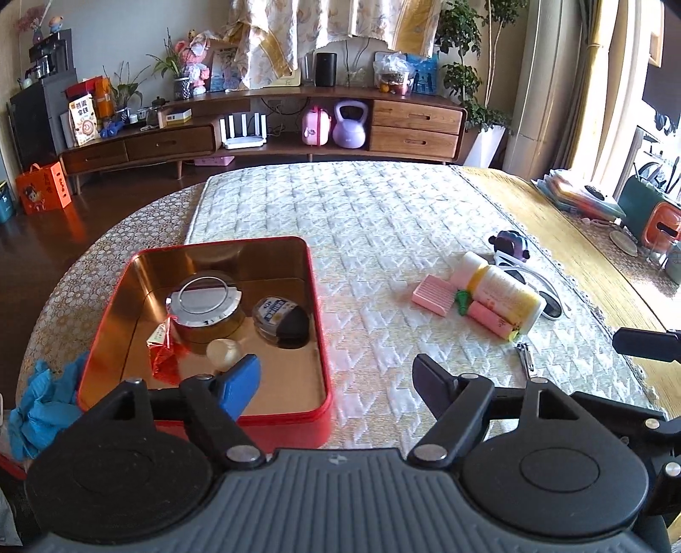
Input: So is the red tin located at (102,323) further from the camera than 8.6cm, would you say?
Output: Yep
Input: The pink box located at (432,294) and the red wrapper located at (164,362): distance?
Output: Around 27.6cm, point to point.
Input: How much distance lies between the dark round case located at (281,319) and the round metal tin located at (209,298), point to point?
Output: The distance is about 7.1cm.
